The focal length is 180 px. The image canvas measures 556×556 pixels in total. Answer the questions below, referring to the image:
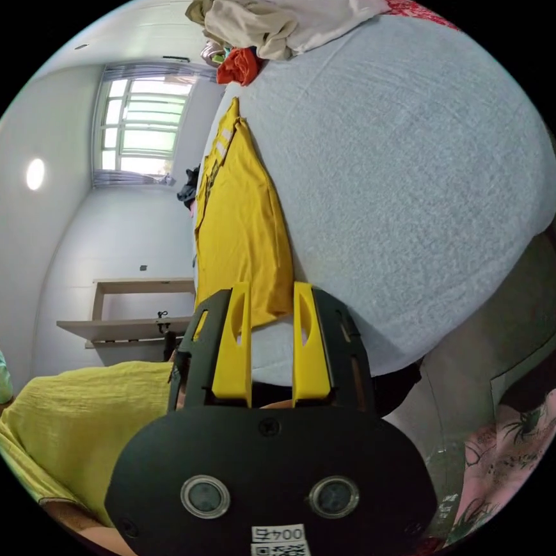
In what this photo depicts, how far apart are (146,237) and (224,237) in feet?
12.301

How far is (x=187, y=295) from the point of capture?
11.667ft

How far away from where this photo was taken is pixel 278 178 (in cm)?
26.5

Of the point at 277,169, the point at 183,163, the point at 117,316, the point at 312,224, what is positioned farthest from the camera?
the point at 183,163

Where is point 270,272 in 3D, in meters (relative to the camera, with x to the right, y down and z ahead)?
(-0.012, -0.009, 0.268)

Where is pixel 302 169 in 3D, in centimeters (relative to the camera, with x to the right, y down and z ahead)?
(3.3, -14.8, 21.8)

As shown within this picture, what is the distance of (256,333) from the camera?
1.035 feet

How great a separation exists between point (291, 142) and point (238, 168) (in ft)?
0.741

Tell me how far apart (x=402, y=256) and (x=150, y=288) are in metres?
3.683

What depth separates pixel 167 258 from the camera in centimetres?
313.9

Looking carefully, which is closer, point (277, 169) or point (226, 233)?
point (277, 169)

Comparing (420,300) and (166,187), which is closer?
(420,300)

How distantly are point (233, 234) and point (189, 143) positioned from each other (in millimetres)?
4440

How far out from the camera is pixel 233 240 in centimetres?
41.6

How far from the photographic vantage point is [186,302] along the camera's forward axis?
3433 millimetres

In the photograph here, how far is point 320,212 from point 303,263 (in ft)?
0.210

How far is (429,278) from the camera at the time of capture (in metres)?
0.099

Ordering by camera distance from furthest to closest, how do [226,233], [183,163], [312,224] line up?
[183,163] > [226,233] > [312,224]

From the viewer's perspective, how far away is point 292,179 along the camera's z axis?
0.236m

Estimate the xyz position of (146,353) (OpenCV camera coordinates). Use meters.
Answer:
(-2.152, 1.198, 2.268)

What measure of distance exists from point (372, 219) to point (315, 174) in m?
0.101

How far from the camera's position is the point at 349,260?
0.160m
